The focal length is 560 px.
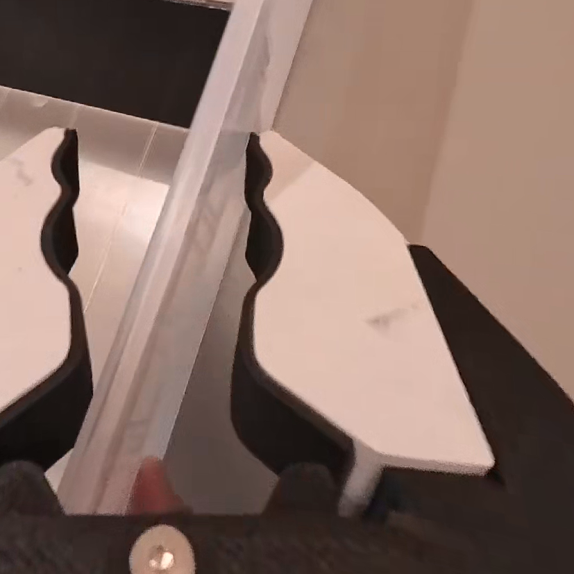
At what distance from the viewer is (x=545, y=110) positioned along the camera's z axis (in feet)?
0.62

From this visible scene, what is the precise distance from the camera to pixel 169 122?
18.7 cm

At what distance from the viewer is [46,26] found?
0.14m

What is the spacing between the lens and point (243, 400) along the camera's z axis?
0.267 ft

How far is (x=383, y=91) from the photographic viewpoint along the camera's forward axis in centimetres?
19.3

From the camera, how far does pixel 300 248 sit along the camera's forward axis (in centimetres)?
9.5

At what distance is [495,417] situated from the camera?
78mm
